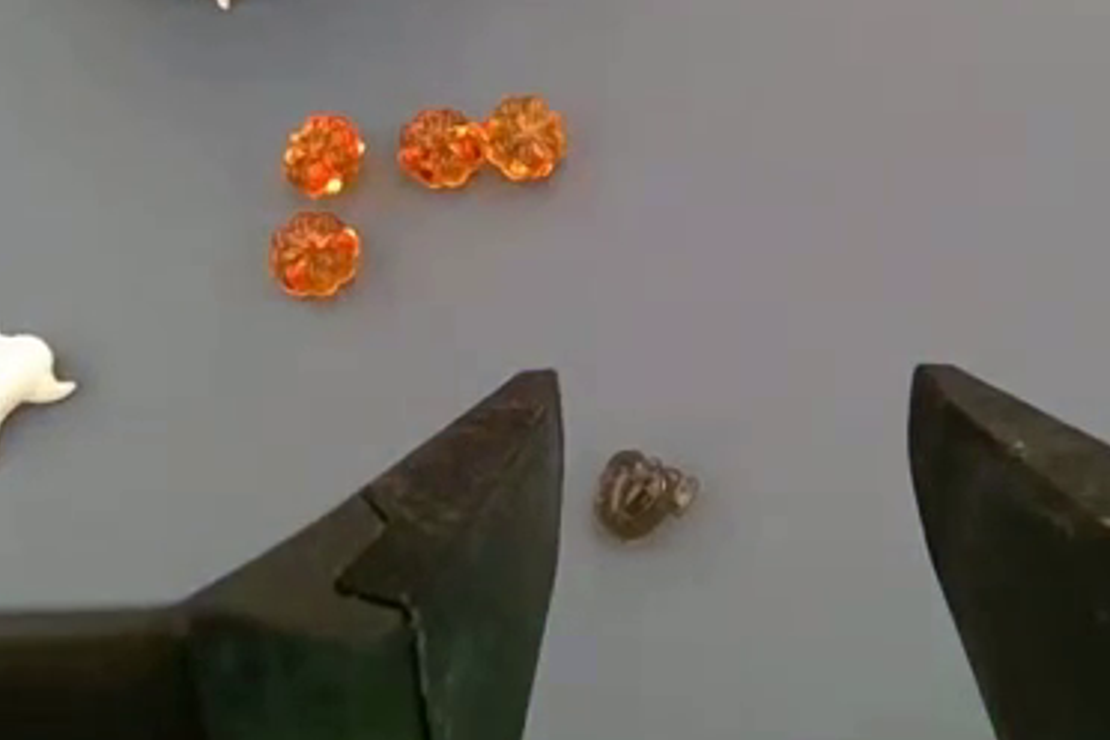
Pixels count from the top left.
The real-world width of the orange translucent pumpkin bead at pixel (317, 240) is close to two centimetres.
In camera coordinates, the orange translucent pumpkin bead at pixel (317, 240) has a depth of twenty-five centimetres.
